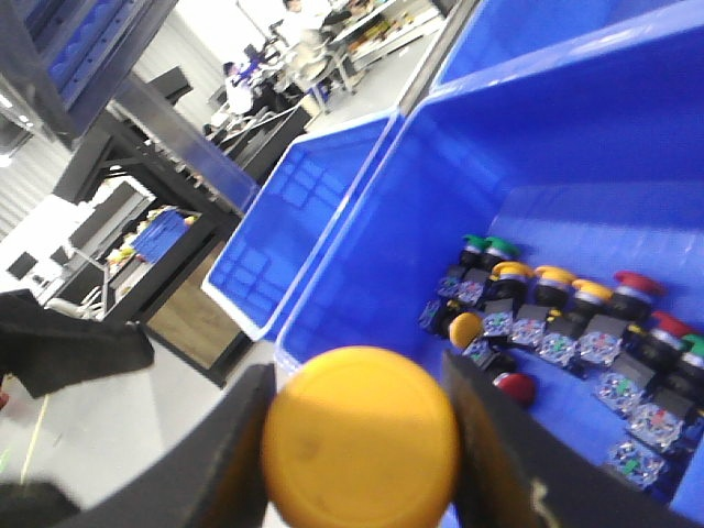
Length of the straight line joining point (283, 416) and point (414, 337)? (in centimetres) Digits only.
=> 52.9
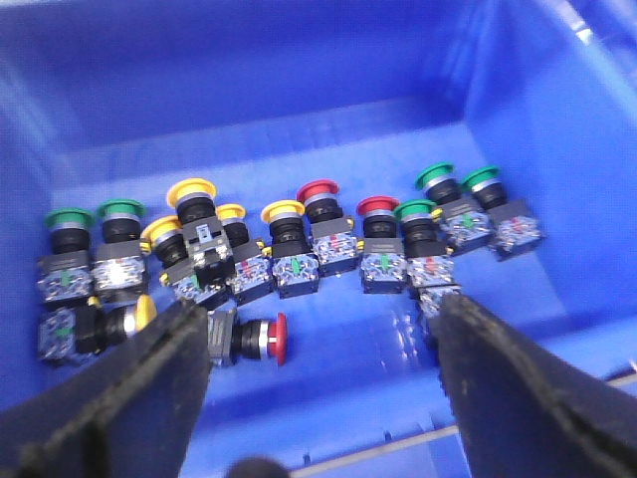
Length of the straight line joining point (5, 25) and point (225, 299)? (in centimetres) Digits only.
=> 24.9
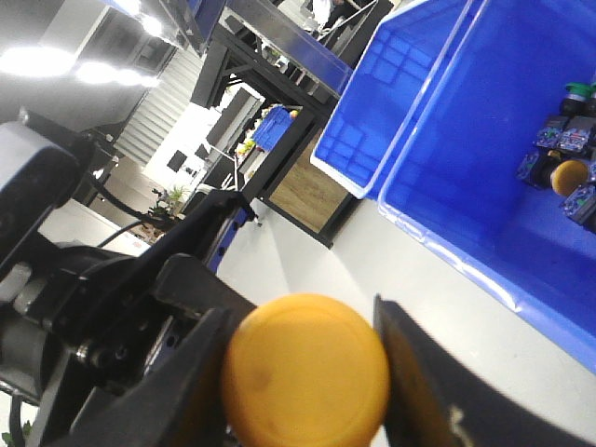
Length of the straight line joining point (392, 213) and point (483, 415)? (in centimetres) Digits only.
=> 43.2
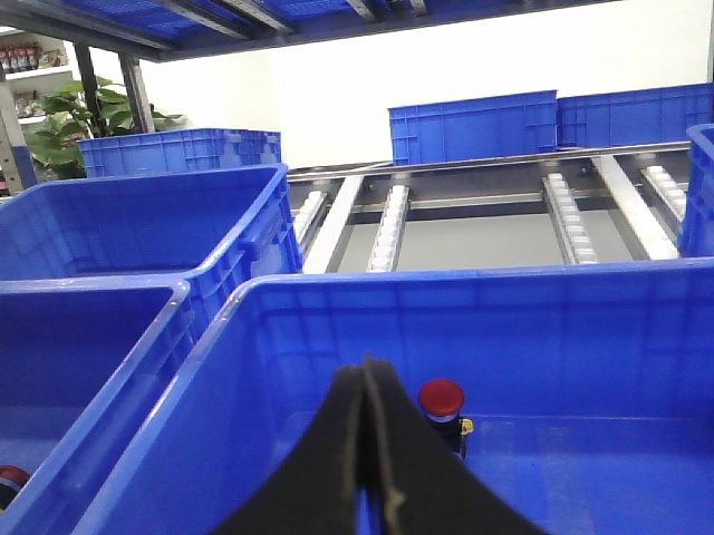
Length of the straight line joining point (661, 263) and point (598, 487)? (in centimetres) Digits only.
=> 18.8
